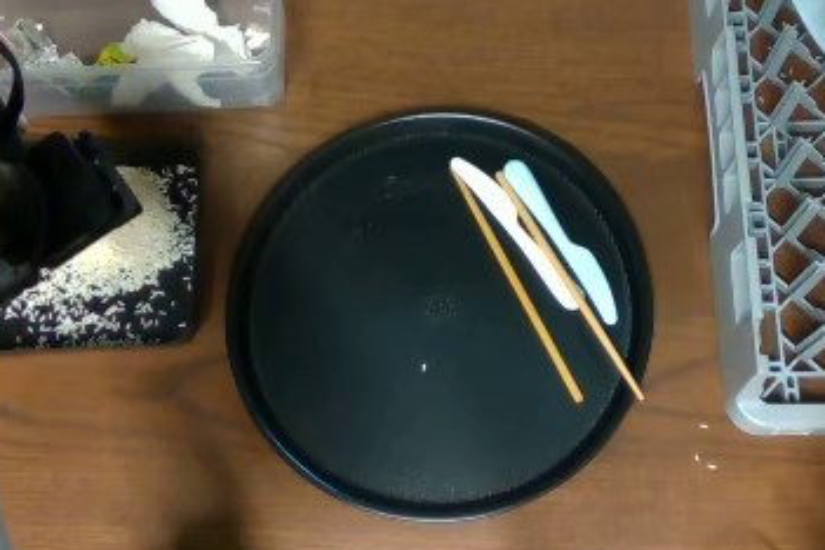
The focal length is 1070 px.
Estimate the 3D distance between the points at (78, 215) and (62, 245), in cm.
2.1
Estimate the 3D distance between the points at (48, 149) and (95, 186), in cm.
3.9
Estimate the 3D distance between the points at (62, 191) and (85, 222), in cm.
2.5
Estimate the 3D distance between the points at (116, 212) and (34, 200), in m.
0.060
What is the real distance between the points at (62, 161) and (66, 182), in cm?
1.4
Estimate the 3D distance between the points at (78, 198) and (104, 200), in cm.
1.6
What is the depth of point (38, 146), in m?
0.672
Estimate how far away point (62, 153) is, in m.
0.671
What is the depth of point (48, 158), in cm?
67.1
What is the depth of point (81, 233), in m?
0.665
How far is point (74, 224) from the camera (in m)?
0.665
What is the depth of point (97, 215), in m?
0.666
